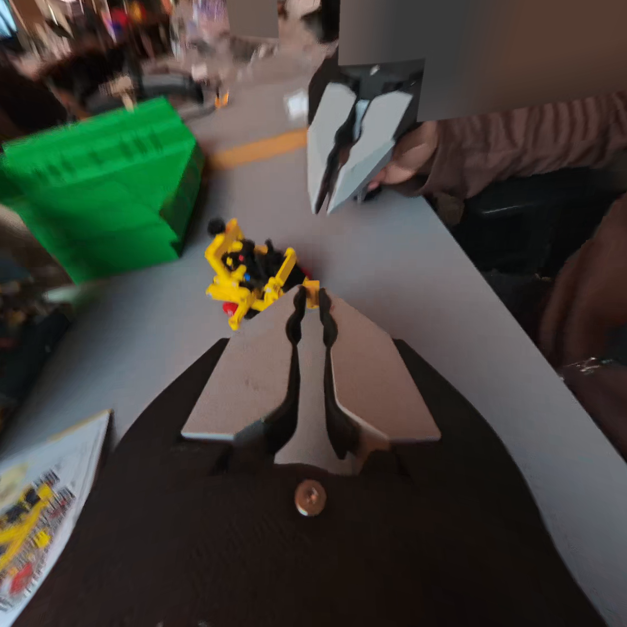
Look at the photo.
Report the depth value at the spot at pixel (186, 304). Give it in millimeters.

I'd estimate 262 mm.

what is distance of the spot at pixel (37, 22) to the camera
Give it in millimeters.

That's 2058 mm.

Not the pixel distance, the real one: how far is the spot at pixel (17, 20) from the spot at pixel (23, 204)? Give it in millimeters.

Just about 3655 mm.

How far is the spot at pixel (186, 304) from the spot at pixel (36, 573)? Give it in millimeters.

The distance is about 192 mm.

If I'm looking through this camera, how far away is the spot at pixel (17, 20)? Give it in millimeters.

Close to 2129 mm.

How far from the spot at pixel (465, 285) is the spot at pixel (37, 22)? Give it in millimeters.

It comes to 3702 mm.

